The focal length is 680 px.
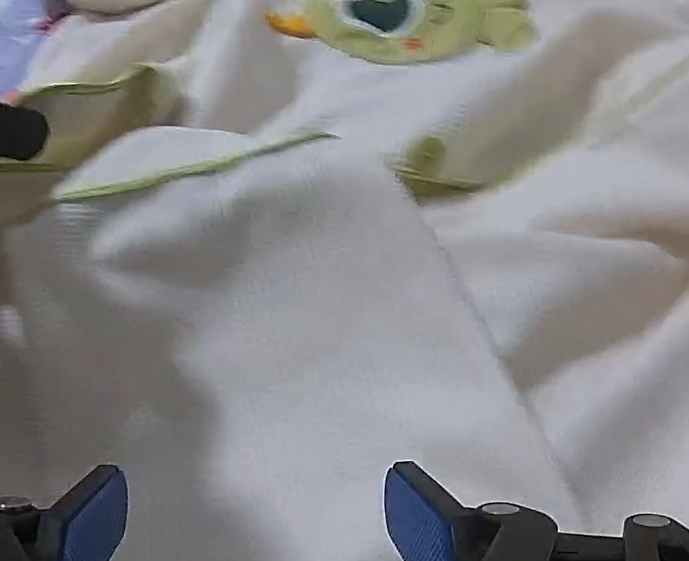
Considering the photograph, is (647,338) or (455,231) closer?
(647,338)

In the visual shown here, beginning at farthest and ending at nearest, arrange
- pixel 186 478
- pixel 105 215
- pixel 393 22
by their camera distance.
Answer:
pixel 393 22, pixel 105 215, pixel 186 478

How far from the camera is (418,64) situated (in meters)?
0.335

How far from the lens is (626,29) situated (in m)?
0.324

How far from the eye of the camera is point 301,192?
0.744 feet

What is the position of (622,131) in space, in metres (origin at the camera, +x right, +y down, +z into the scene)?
(0.114, -0.060, 0.261)

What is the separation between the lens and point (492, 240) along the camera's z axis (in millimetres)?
242

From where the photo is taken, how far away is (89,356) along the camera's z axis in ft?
0.707

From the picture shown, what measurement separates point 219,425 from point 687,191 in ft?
0.639

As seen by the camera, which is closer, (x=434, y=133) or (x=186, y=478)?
(x=186, y=478)

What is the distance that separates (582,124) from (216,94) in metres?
0.164

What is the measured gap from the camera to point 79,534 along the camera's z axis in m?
0.093

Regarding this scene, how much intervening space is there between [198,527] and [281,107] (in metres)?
0.201

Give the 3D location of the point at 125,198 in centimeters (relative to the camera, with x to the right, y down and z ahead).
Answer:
(-7.2, -2.8, 22.1)

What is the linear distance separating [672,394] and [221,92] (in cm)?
22.8

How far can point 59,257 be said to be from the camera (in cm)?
22.1

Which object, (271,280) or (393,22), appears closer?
(271,280)

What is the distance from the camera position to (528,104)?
28.4cm

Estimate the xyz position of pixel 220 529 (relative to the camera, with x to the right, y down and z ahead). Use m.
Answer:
(-0.034, 0.070, 0.184)

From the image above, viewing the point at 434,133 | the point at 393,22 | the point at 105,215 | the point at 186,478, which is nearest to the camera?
the point at 186,478

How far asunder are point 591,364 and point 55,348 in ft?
0.579

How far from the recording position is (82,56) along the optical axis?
33.3 cm

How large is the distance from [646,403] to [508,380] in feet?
0.151
